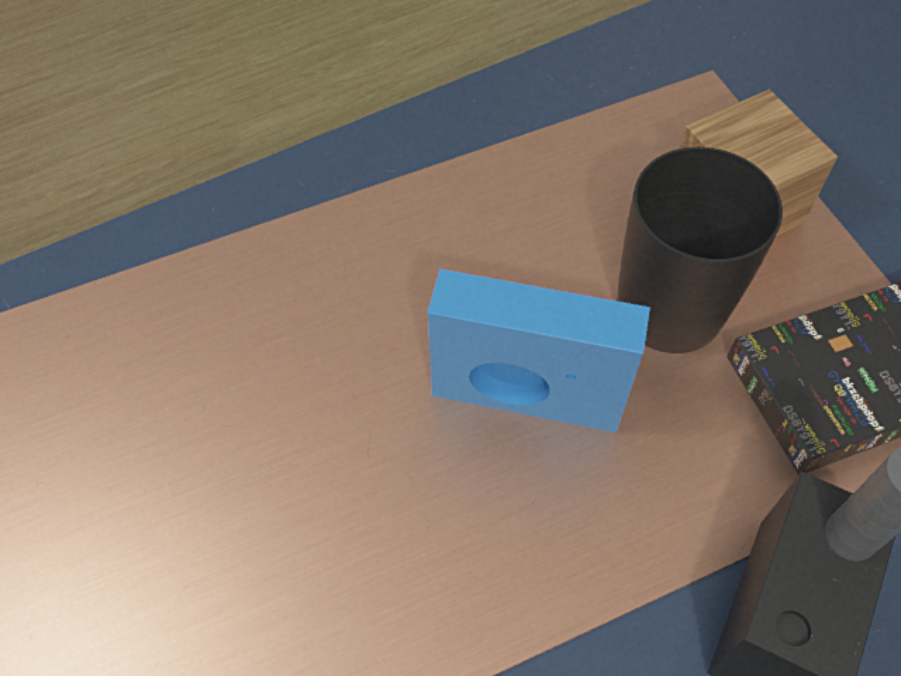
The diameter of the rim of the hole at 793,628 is 1.3 centimetres.
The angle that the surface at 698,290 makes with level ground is 88 deg.
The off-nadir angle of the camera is 31 deg.
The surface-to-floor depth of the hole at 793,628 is 0.3 centimetres.
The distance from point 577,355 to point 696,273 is 6.5 centimetres.
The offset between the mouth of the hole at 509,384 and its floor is 1.1 centimetres.
